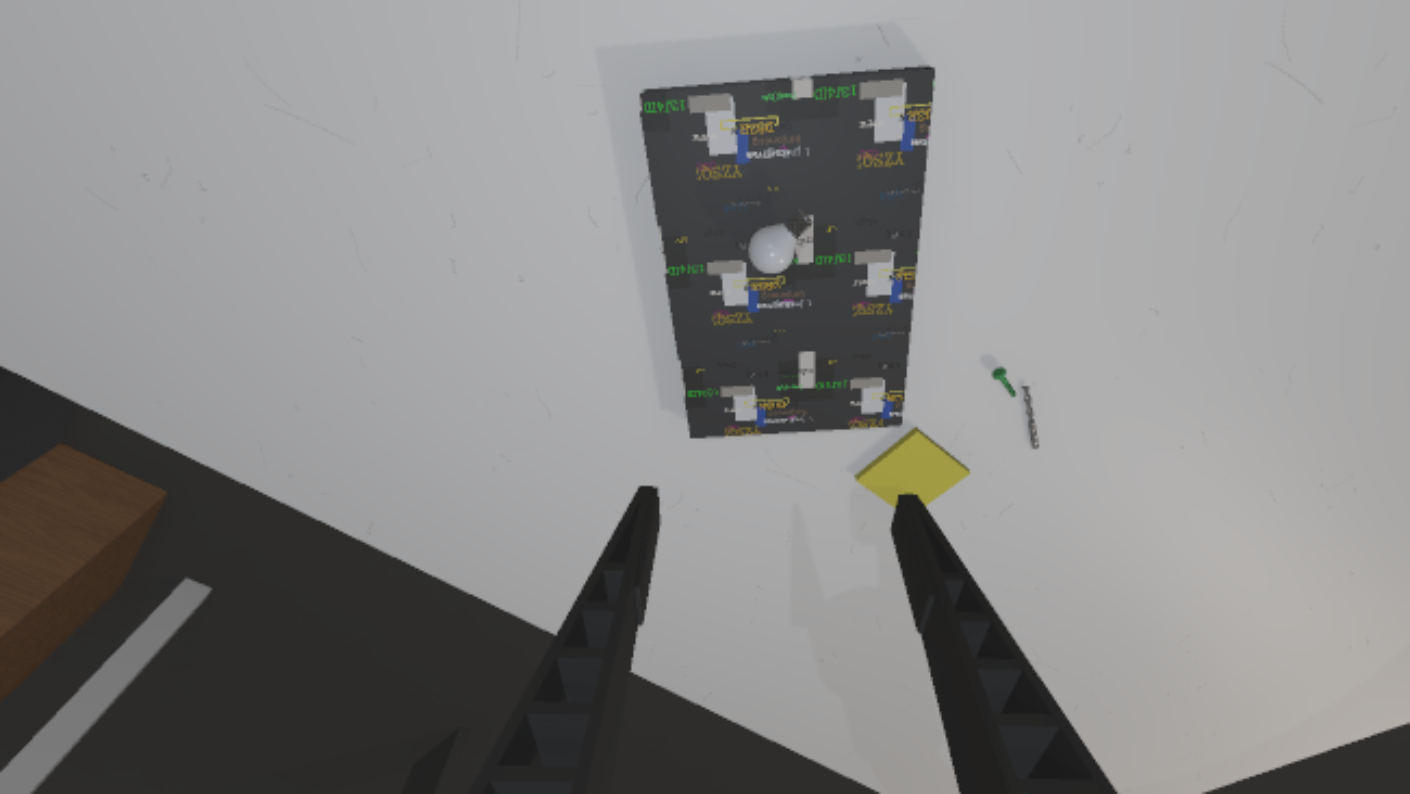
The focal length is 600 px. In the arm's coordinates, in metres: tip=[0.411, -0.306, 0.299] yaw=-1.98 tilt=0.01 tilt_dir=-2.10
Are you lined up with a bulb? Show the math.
Bulb: pixel (777, 244)
Spot straight below the gripper: (756, 200)
Offset right in the image ≈ 0.012 m
Offset up in the image ≈ -0.018 m
Image right, in the arm's axes = (cos(yaw), sin(yaw)) = (cos(-1.98), sin(-1.98)) = (-0.398, -0.917)
Image up, in the arm's axes = (-sin(yaw), cos(yaw)) = (0.917, -0.398)
Move = offset right · image right + offset up · image up = 0.012 · (-0.398, -0.917) + (-0.018) · (0.917, -0.398) = (-0.021, -0.004) m
Target = tip + move = (0.411, -0.306) + (-0.021, -0.004) = (0.390, -0.310) m
Distance to move = √((-0.021)² + (-0.004)²) = 0.021 m
Lined up (within 0.02 m)? 0.021 ≥ 0.02, so no
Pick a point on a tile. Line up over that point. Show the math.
Tile: pixel (912, 469)
Spot straight below the gripper: (756, 200)
Offset right in the image ≈ 0.132 m
Offset up in the image ≈ -0.206 m
Image right, in the arm's axes = (cos(yaw), sin(yaw)) = (cos(-1.98), sin(-1.98)) = (-0.398, -0.917)
Image up, in the arm's axes = (-sin(yaw), cos(yaw)) = (0.917, -0.398)
Move = offset right · image right + offset up · image up = 0.132 · (-0.398, -0.917) + (-0.206) · (0.917, -0.398) = (-0.241, -0.039) m
Target = tip + move = (0.411, -0.306) + (-0.241, -0.039) = (0.170, -0.345) m
Distance to move = √((-0.241)² + (-0.039)²) = 0.244 m
Lined up to begin with (within 0.02 m)? 0.244 ≥ 0.02, so no
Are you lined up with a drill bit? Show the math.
Drill bit: pixel (1031, 419)
Spot straight below the gripper: (756, 200)
Offset right in the image ≈ 0.213 m
Offset up in the image ≈ -0.156 m
Image right, in the arm's axes = (cos(yaw), sin(yaw)) = (cos(-1.98), sin(-1.98)) = (-0.398, -0.917)
Image up, in the arm's axes = (-sin(yaw), cos(yaw)) = (0.917, -0.398)
Move = offset right · image right + offset up · image up = 0.213 · (-0.398, -0.917) + (-0.156) · (0.917, -0.398) = (-0.228, -0.133) m
Target = tip + move = (0.411, -0.306) + (-0.228, -0.133) = (0.183, -0.439) m
Distance to move = √((-0.228)² + (-0.133)²) = 0.264 m
Lined up (within 0.02 m)? 0.264 ≥ 0.02, so no
